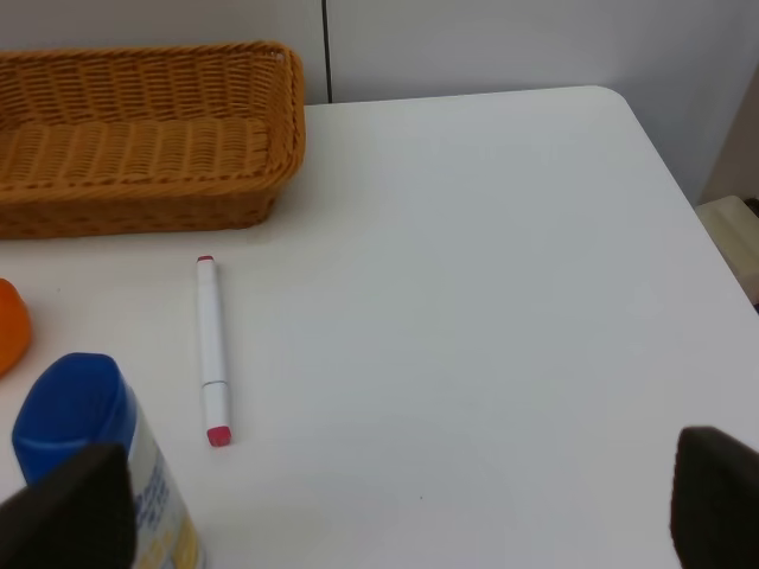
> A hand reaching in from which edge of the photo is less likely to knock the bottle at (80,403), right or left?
Right.
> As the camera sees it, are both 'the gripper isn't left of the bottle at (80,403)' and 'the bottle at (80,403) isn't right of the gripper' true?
Yes.
